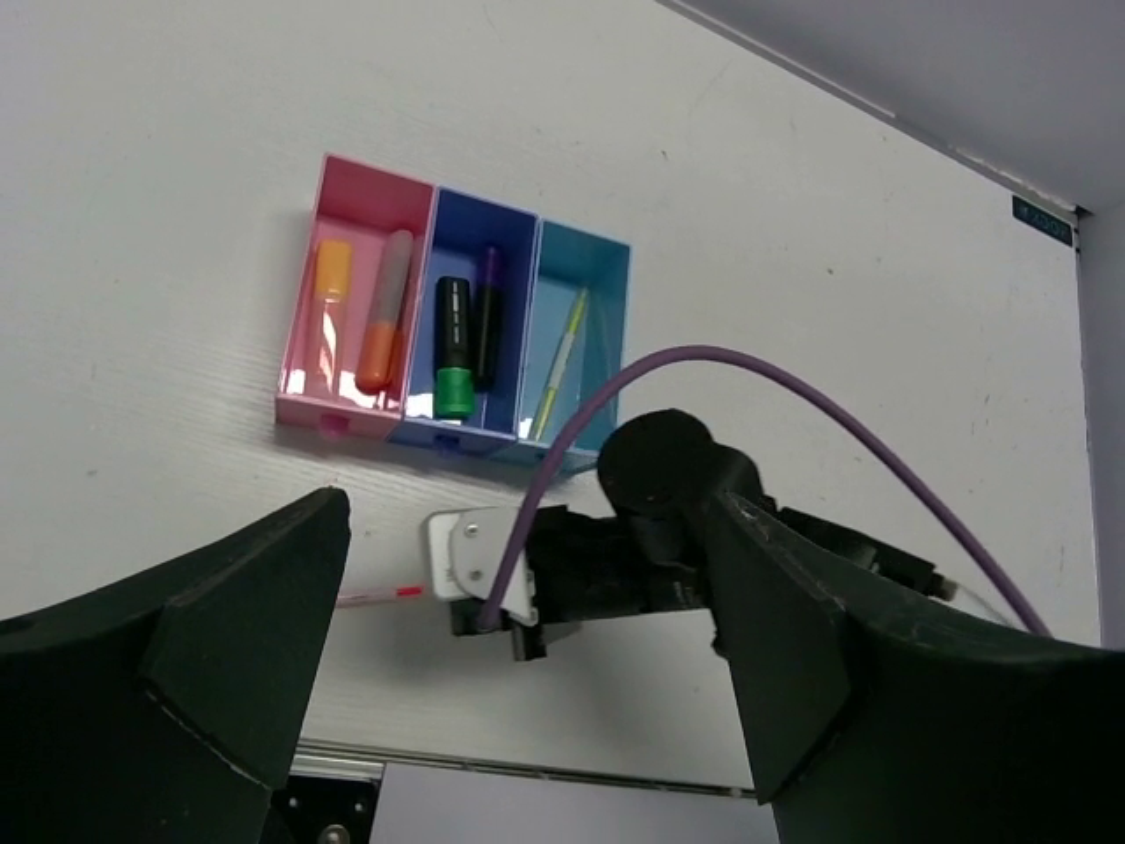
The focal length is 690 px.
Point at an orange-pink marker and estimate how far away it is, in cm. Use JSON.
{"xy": [373, 373], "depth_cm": 47.7}
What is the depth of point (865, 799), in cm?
7.6
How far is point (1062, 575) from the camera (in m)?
0.727
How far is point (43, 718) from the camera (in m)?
0.062
